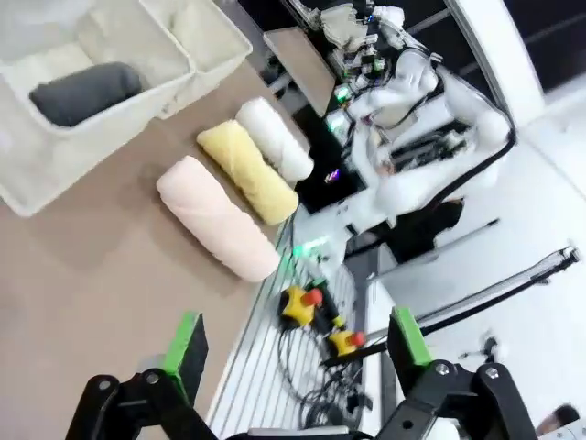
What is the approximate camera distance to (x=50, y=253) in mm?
285

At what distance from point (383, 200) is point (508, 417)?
0.862 metres

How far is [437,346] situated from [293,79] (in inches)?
89.96

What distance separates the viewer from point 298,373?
2.492 ft

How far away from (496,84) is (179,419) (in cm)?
486.5

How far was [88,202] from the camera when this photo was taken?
0.350 m

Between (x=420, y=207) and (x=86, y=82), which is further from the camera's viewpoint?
(x=420, y=207)

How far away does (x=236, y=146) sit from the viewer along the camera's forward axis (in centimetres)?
56.6

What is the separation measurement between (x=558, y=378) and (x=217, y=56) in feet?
8.705

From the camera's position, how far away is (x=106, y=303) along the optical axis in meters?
0.321

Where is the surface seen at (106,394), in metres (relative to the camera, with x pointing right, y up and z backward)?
(-0.057, -0.052, -0.082)

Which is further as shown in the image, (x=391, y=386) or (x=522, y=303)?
(x=522, y=303)

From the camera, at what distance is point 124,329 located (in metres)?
0.326

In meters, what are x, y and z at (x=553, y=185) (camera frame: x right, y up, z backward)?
(2.770, 0.422, -2.720)

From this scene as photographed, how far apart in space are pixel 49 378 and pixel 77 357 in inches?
1.57

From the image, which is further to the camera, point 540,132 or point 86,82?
point 540,132

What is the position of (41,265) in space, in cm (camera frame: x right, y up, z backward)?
(-25.5, -4.0, -27.1)

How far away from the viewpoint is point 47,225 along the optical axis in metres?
0.292

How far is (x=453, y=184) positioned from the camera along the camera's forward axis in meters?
0.835

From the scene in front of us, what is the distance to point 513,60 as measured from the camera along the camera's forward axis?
3.292 metres

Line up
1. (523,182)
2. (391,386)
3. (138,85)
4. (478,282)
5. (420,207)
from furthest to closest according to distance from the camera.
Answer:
(523,182) > (478,282) > (391,386) > (420,207) > (138,85)

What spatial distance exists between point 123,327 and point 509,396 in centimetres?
36.0

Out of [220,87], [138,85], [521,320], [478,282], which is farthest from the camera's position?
[478,282]
